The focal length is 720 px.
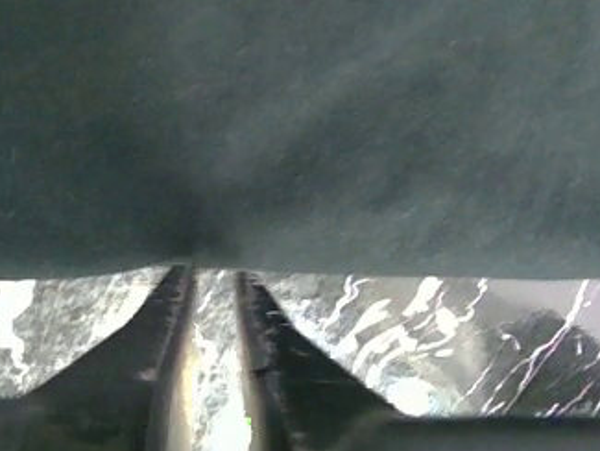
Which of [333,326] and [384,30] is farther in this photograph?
[333,326]

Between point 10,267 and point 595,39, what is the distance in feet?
0.469

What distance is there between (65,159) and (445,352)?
6.40 inches

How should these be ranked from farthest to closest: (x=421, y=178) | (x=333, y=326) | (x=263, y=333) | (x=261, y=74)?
(x=333, y=326), (x=421, y=178), (x=261, y=74), (x=263, y=333)

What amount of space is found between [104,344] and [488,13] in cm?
10.9

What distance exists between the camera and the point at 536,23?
0.166 metres

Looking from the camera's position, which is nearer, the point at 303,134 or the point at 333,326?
the point at 303,134

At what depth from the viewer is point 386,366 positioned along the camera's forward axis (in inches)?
9.48

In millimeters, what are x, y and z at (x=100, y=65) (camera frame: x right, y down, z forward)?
(-36, -29, 125)

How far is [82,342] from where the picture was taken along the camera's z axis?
0.562 ft

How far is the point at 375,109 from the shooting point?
6.11 inches

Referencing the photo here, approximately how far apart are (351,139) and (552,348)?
170 mm

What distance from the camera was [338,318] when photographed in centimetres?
21.3

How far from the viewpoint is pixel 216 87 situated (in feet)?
0.449

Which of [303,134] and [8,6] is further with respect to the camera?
[303,134]

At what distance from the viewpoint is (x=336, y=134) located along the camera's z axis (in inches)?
6.02

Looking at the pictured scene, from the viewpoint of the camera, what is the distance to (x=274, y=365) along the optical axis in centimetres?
9.4

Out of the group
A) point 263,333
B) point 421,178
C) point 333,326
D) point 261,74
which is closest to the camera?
point 263,333

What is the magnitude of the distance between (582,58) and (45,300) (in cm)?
13.8

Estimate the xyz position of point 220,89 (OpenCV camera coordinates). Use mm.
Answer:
(-15, -26, 137)

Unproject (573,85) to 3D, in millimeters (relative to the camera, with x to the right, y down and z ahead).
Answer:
(65, -34, 179)

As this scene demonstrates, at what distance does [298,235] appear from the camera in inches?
6.26
